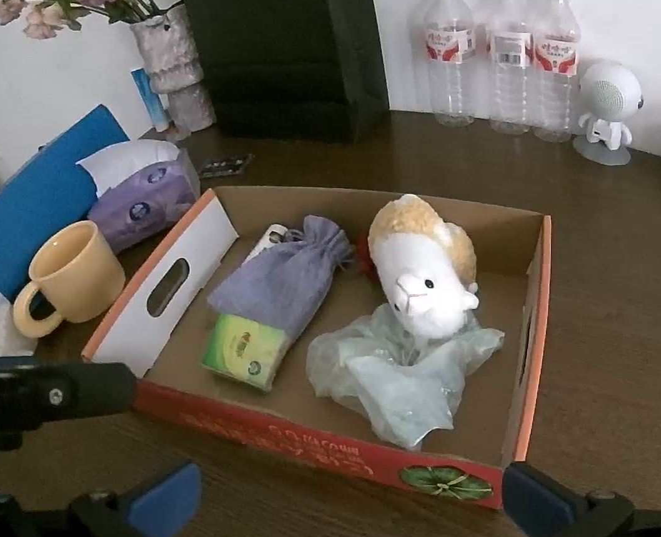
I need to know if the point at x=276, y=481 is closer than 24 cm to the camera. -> Nope.
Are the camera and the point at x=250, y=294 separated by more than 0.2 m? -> Yep.
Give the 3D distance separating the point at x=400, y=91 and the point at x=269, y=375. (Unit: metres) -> Somewhere around 0.526 m.
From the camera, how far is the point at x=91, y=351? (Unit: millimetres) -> Roughly 342 mm from the viewpoint.
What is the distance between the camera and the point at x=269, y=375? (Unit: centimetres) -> Its depth is about 34.9 cm.
